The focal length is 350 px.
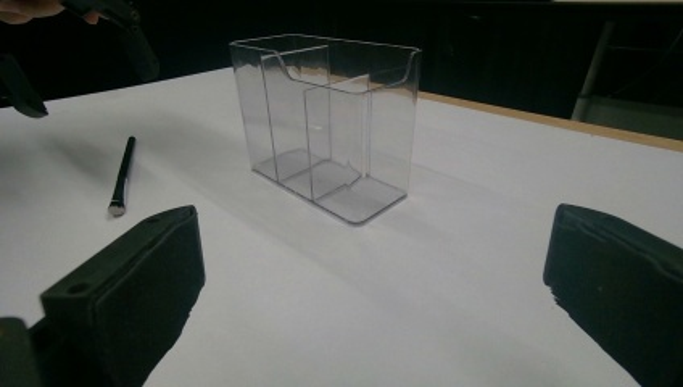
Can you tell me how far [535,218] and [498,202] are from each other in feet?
0.086

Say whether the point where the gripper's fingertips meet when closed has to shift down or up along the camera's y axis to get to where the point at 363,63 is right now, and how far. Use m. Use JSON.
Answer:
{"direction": "up", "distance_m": 0.099}

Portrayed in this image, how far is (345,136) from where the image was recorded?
0.645 ft

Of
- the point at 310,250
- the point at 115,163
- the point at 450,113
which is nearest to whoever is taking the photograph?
the point at 310,250

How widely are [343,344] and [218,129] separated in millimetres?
300

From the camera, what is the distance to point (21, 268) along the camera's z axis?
0.196 meters

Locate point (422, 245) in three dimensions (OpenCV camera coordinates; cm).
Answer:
(4.9, 3.0, 20.8)

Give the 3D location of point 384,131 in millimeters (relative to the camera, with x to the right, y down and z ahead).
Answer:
(26, -37, 205)

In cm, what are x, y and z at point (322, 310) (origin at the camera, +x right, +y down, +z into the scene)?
(-0.8, 5.5, 16.7)

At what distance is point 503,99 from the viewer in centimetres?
151.6

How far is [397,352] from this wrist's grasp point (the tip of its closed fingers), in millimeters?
70

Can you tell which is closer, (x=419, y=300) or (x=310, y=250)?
(x=419, y=300)

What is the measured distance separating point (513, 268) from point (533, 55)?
58.88 inches

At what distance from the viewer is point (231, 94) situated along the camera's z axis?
508mm

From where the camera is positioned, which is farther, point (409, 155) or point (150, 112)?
point (150, 112)

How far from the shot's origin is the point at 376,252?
0.204m

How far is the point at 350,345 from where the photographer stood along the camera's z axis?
0.150 meters

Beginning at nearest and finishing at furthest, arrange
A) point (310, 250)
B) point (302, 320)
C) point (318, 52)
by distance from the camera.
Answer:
point (302, 320) < point (310, 250) < point (318, 52)

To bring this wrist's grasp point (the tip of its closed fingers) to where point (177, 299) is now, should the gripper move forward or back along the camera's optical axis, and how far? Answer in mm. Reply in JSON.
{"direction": "back", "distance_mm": 33}

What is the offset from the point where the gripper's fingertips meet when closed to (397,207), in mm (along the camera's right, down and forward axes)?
(31, 1, 131)

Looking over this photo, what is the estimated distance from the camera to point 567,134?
360 millimetres

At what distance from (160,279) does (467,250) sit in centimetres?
17.4

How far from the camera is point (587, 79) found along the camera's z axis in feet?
4.392

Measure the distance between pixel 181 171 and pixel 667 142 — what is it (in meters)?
0.487

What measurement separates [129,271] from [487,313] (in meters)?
0.153

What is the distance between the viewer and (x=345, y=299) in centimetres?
17.3

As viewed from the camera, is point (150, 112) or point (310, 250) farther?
point (150, 112)
